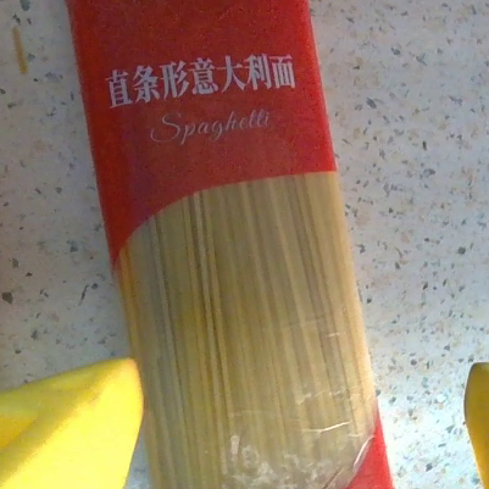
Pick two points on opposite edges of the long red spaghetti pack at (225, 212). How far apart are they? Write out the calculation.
True size ≈ 7.5 cm
Edge pixels: (108, 232), (337, 193)
Size in the image = √((337 − 108)² + (232 − 193)²) = 232 px
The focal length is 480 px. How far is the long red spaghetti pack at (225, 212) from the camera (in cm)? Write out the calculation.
Distance from the camera = focal length × true size ÷ size in the image = 480 × 7.5 ÷ 232 = 15.5 cm
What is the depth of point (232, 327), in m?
0.14
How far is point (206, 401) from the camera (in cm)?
14.1
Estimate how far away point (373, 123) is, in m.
0.20
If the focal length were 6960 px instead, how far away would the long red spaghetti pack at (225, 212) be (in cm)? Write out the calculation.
Distance from the camera = focal length × true size ÷ size in the image = 6960 × 7.5 ÷ 232 = 225.0 cm
